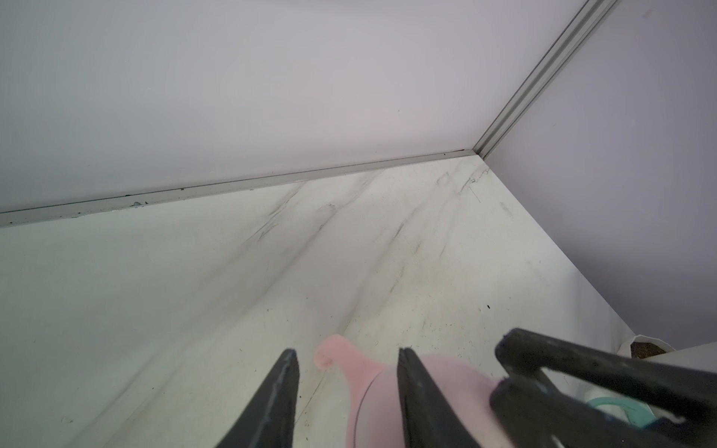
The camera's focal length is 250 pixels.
**Quick one: depth of pixel 252,140? Round it. Tell me briefly.**
The camera depth at pixel 252,140 is 32 centimeters.

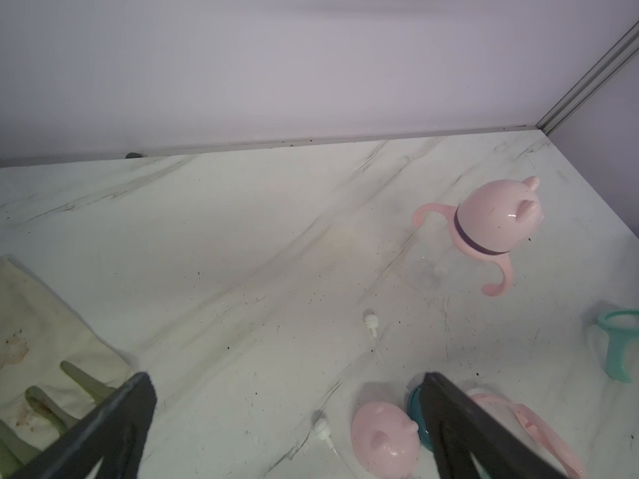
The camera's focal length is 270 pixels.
**Quick one: depth of the capped pink bottle at 496,224? Round it. Answer in a sentence.**
The camera depth at the capped pink bottle at 496,224 is 29 centimeters.

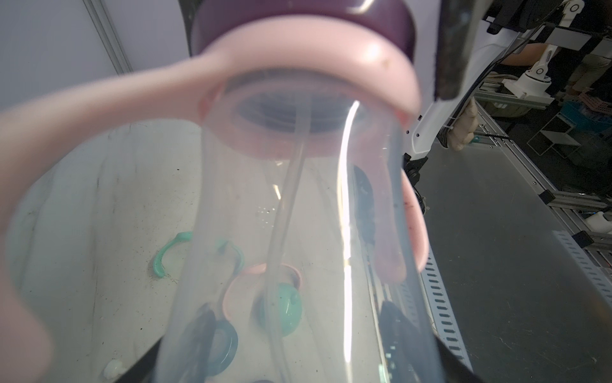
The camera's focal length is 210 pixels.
**Quick one: depth of pixel 56,78? Round it. Tell me briefly.**
The camera depth at pixel 56,78 is 49 centimeters.

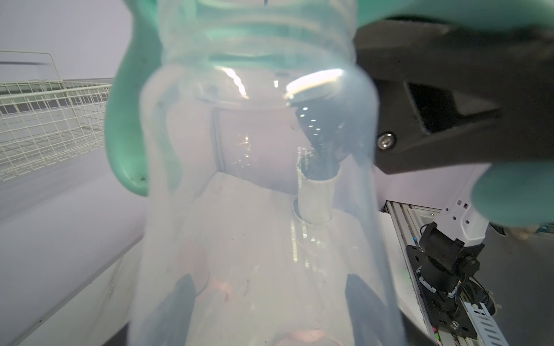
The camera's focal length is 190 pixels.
**Quick one: depth of pixel 254,315? Round it. Tell me briefly.**
The camera depth at pixel 254,315 is 7 centimeters.

